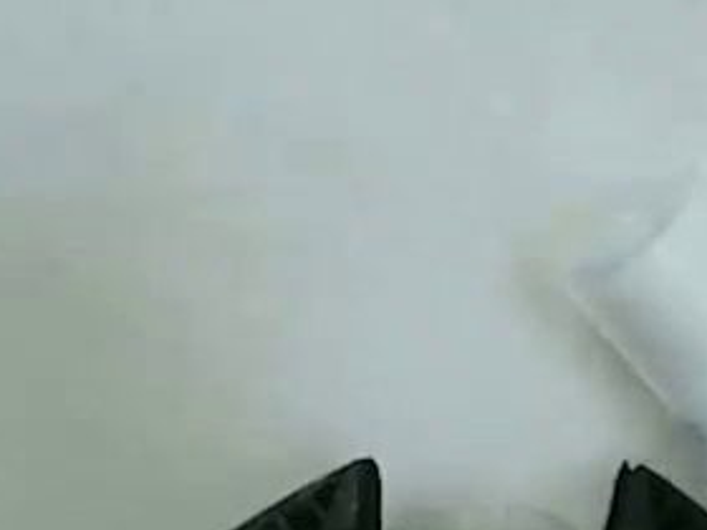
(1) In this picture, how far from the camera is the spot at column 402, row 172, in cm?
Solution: 12.6
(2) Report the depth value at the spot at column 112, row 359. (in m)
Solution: 0.139
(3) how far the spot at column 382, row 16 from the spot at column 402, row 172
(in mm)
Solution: 17
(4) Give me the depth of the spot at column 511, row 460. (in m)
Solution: 0.124
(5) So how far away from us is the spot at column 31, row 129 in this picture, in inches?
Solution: 5.5
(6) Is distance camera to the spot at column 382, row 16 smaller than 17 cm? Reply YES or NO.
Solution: YES
